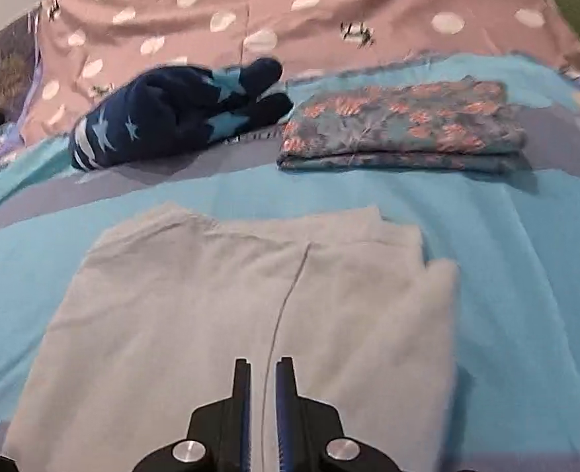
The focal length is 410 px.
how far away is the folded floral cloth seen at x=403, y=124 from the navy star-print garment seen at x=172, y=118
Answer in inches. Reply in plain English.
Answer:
Just about 8.9 inches.
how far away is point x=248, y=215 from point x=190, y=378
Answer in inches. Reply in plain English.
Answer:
Just about 5.8 inches.
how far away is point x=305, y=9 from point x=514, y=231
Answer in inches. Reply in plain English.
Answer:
Just about 30.2 inches.
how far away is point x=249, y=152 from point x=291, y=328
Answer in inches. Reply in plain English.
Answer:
Just about 9.0 inches.
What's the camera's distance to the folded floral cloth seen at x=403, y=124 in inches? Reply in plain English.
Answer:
I'd estimate 13.1 inches.
